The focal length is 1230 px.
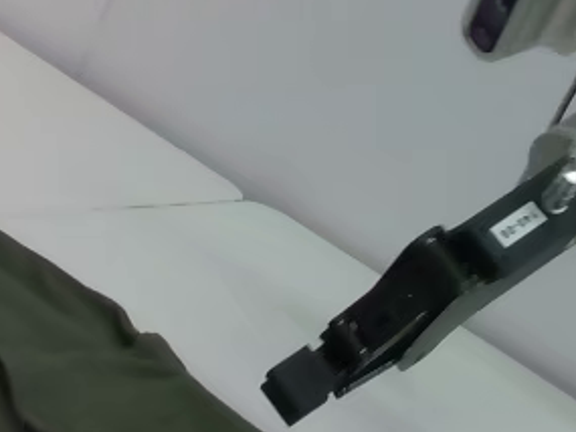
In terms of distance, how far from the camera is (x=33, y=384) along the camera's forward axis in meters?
0.536

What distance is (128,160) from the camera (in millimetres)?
914

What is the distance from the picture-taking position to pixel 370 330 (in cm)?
47.2

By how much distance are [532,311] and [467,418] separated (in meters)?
0.174

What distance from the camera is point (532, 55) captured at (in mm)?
881

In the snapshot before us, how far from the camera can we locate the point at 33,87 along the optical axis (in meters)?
0.974

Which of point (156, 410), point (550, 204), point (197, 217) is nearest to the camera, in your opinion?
point (550, 204)

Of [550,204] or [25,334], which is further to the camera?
[25,334]

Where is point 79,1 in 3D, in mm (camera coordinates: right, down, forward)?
(-174, -180, 1047)

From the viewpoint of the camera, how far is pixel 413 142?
3.040 feet

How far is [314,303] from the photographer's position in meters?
0.809

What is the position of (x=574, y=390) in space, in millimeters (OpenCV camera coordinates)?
(208, 127, 885)

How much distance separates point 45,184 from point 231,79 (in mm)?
250

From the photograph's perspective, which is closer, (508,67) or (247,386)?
(247,386)

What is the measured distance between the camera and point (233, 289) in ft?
2.504

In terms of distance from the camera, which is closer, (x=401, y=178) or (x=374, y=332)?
(x=374, y=332)

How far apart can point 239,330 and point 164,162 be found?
0.903 ft

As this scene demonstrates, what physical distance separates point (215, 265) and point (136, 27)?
0.310 meters

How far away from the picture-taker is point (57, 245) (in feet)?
2.299

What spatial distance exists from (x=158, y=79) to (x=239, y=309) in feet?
1.115

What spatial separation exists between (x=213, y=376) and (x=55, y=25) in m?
0.517

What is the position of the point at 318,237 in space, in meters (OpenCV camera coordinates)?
(0.024, 0.017, 0.963)

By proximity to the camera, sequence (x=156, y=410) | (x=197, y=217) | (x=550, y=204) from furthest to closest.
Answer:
(x=197, y=217), (x=156, y=410), (x=550, y=204)
